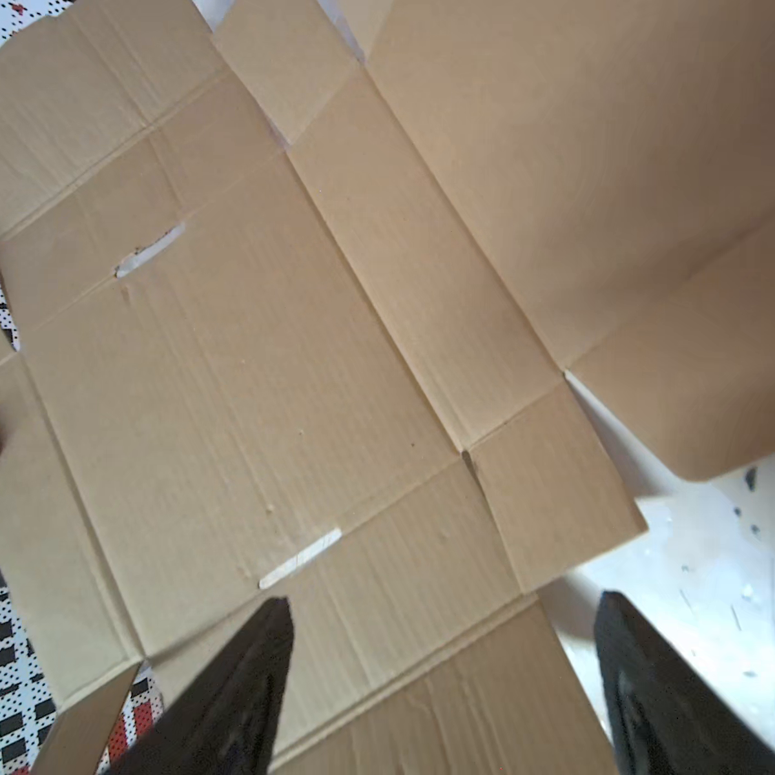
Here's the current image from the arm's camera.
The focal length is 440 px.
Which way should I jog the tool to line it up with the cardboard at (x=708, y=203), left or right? right
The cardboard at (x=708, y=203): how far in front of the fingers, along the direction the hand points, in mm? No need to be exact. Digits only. 63
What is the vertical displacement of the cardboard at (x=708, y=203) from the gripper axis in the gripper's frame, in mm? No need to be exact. up: 74
